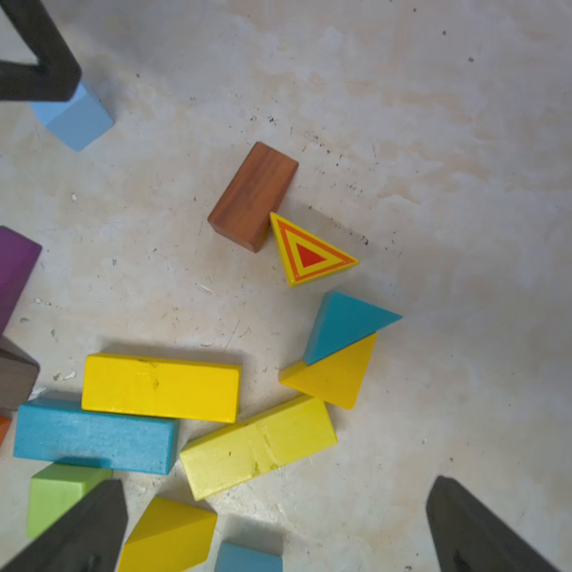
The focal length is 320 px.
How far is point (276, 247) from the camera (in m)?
0.20
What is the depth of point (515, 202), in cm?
20.1
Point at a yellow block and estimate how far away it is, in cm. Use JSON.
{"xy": [291, 432], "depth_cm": 18.4}
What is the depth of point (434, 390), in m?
0.20
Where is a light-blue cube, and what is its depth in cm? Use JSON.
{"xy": [77, 120], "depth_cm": 18.5}
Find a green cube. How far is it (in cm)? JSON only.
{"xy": [61, 483], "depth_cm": 16.9}
